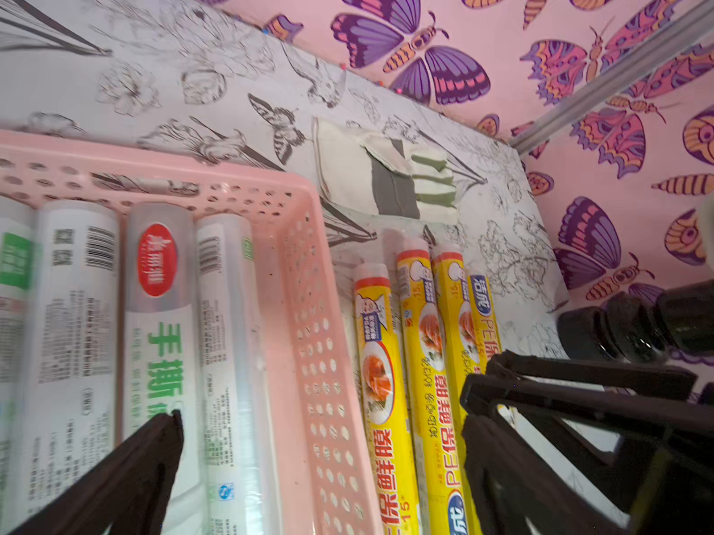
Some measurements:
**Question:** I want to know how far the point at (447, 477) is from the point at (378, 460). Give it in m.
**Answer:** 0.071 m

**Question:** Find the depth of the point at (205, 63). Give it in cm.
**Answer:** 33.1 cm

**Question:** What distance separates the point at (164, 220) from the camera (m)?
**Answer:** 0.208 m

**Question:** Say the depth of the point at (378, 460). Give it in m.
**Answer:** 0.271 m

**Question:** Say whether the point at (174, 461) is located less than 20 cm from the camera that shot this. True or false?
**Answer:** True

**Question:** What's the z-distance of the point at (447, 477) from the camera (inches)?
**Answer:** 11.4 in

